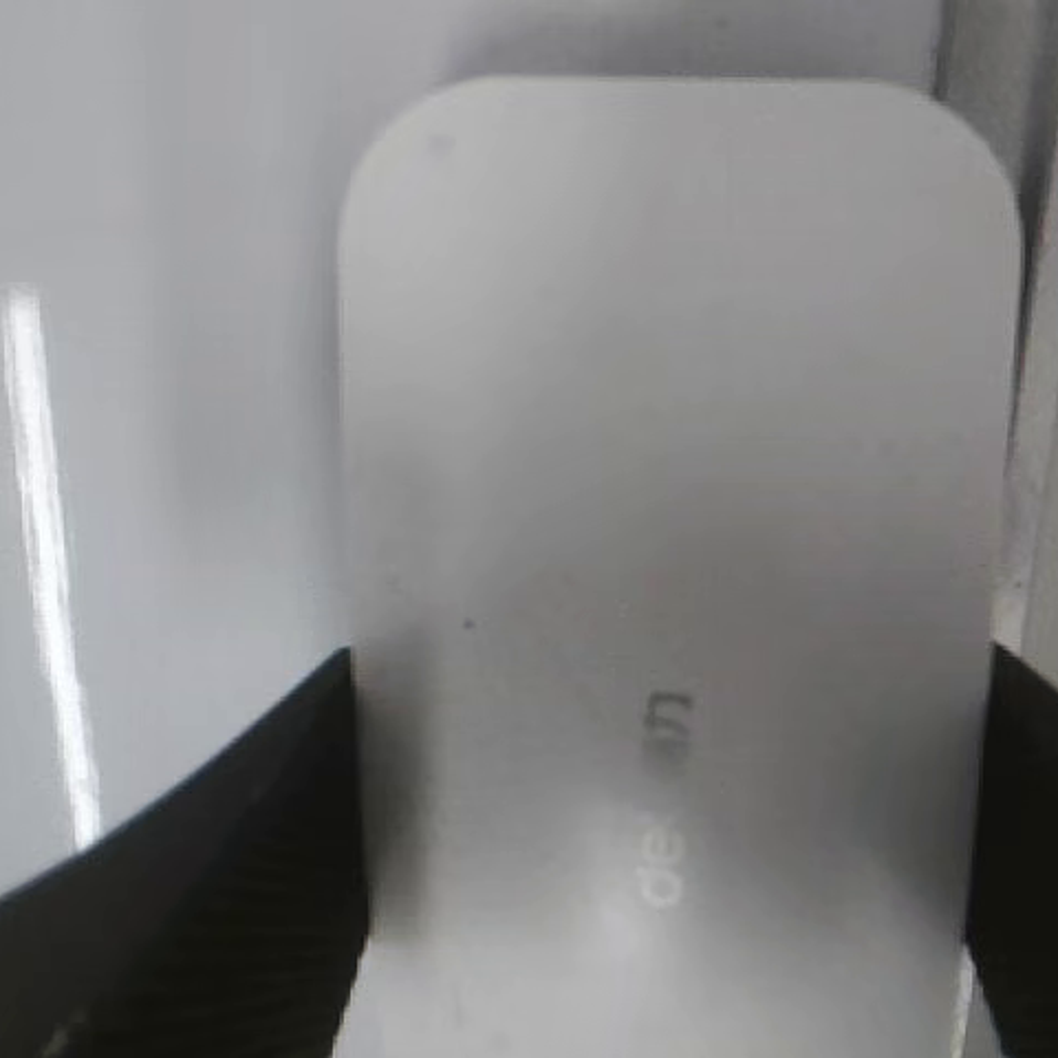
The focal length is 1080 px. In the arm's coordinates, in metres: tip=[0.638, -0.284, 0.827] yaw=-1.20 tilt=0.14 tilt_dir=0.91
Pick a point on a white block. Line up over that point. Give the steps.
White block: pixel (673, 574)
Going straight down, the gripper lands at: (662, 715)
Error right in the picture ≈ 0.002 m
Error up in the picture ≈ 0.024 m
Picture right, in the arm's axes = (cos(yaw), sin(yaw)) = (cos(-1.20), sin(-1.20)) = (0.362, -0.932)
Picture up, in the arm's axes = (-sin(yaw), cos(yaw)) = (0.932, 0.362)
Move = error right × picture right + error up × picture up = 0.002 × (0.362, -0.932) + 0.024 × (0.932, 0.362) = (0.023, 0.007) m
Target = tip + move = (0.638, -0.284) + (0.023, 0.007) = (0.661, -0.277) m
Length of the move = √(0.023² + 0.007²) = 0.024 m
Already lined up (within 0.02 m)? 0.024 ≥ 0.02, so no
